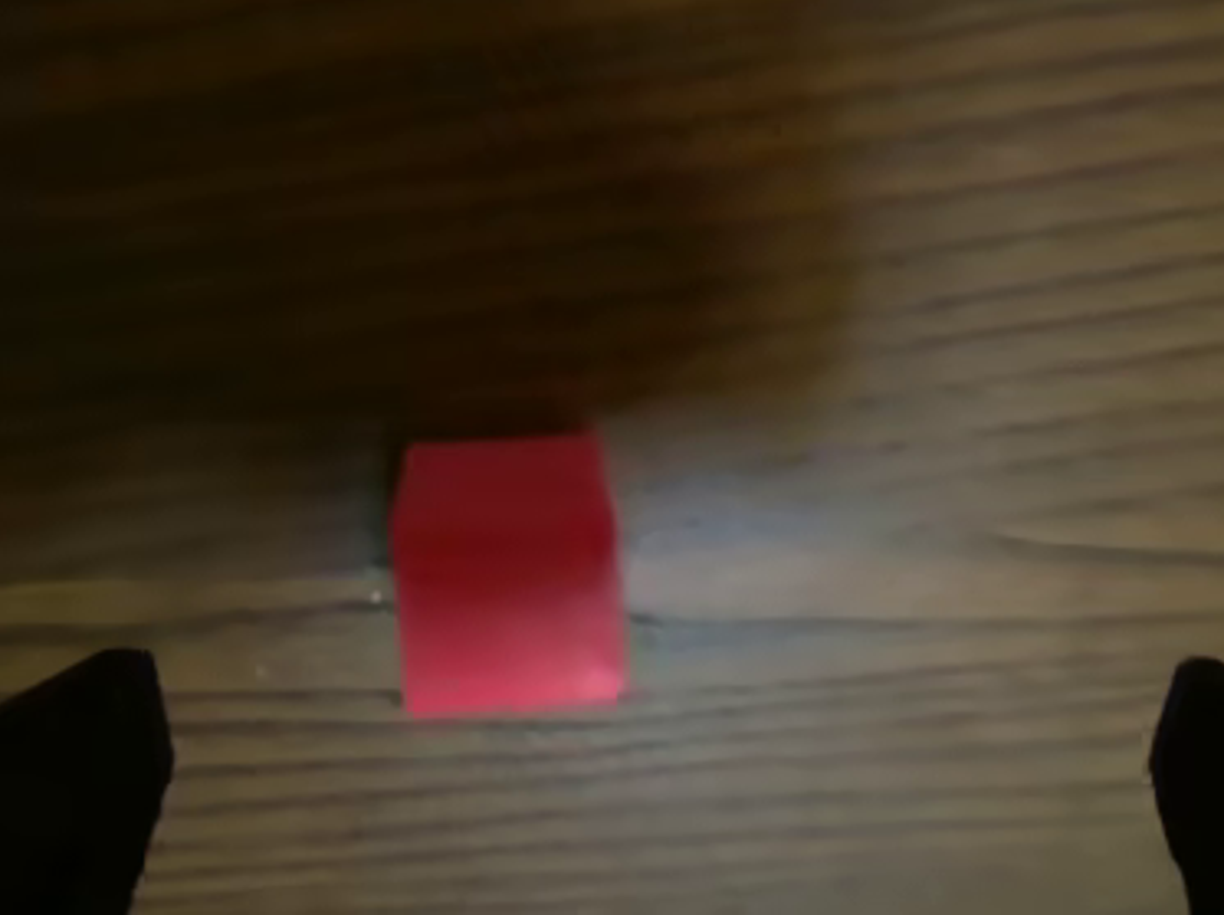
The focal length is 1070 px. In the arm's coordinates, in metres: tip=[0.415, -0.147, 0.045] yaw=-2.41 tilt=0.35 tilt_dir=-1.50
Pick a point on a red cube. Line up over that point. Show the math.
Red cube: at (510, 575)
Going straight down, the gripper lands at: (613, 594)
Error right in the image ≈ -0.011 m
Error up in the image ≈ 0.002 m
Image right, in the arm's axes = (cos(yaw), sin(yaw)) = (cos(-2.41), sin(-2.41)) = (-0.744, -0.668)
Image up, in the arm's axes = (-sin(yaw), cos(yaw)) = (0.668, -0.744)
Move = error right × image right + error up × image up = -0.011 × (-0.744, -0.668) + 0.002 × (0.668, -0.744) = (0.010, 0.006) m
New position = tip + move = (0.415, -0.147) + (0.010, 0.006) = (0.425, -0.141) m
Length of the move = √(0.010² + 0.006²) = 0.012 m
Already lined up (within 0.02 m)? 0.012 < 0.02, so yes
